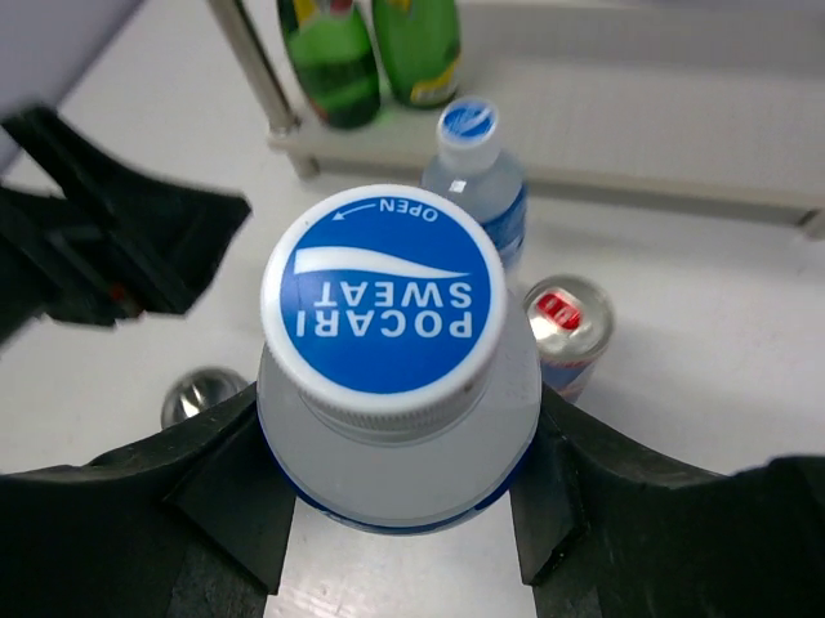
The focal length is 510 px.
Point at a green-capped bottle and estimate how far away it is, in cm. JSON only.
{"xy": [328, 44], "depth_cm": 36.7}
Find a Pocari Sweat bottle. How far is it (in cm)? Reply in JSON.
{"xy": [400, 383], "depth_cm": 6.9}
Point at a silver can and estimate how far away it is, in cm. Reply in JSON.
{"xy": [571, 316], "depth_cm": 27.3}
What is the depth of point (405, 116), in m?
0.438
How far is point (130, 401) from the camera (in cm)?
43.3
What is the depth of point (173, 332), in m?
0.455
